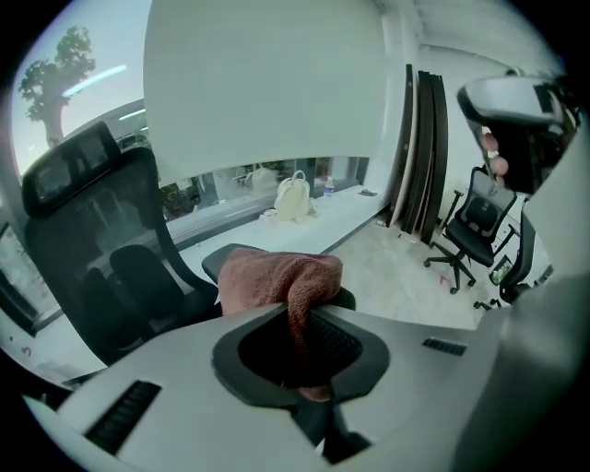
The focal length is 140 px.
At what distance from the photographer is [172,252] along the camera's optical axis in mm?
308

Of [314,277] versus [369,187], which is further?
[369,187]

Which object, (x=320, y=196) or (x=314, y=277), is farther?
(x=320, y=196)

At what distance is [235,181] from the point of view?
0.994 metres

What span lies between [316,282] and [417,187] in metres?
1.844

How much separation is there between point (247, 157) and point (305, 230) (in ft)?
1.616

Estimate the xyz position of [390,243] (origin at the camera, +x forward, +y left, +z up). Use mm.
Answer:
(1291, -998, -87)

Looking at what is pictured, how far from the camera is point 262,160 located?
58.8 cm

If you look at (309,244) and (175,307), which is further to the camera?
(309,244)

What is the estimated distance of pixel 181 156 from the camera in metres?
0.383

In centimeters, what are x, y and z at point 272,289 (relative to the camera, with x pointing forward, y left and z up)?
(10.6, 1.8, -4.4)

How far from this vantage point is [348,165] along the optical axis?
150.4 centimetres

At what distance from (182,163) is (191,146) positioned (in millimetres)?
72

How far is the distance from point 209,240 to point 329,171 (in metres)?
1.307

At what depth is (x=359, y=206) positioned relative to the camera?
44.19 inches

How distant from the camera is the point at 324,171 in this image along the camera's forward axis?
53.49 inches

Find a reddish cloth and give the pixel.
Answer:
(276, 282)

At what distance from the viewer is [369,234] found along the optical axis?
4.577ft
